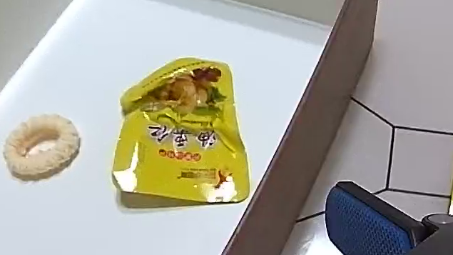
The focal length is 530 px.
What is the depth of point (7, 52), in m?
0.40
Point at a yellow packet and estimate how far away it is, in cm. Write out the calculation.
Position in the image: (179, 142)
Opposite edges: (121, 130), (238, 130)
Apparent span = 238 − 121 = 117 px
Real span ≈ 7.3 cm
Distance from the camera = focal length × real span / apparent span = 530 × 7.3 / 117 = 33.1 cm
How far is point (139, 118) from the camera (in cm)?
33.4
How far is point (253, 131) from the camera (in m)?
0.33
